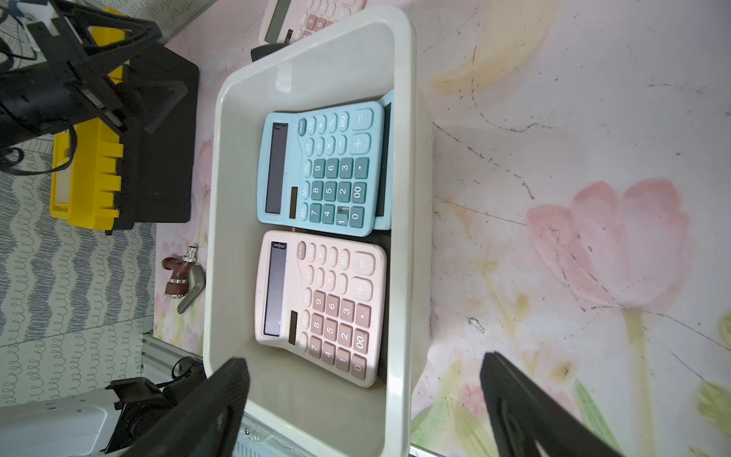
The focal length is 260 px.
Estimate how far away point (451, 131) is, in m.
0.29
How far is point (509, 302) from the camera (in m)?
0.25
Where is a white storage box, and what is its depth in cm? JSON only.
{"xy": [356, 59], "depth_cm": 20.9}
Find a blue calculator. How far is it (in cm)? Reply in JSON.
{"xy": [318, 178], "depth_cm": 26.6}
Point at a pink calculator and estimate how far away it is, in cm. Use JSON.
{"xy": [321, 277], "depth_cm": 25.7}
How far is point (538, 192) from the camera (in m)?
0.24
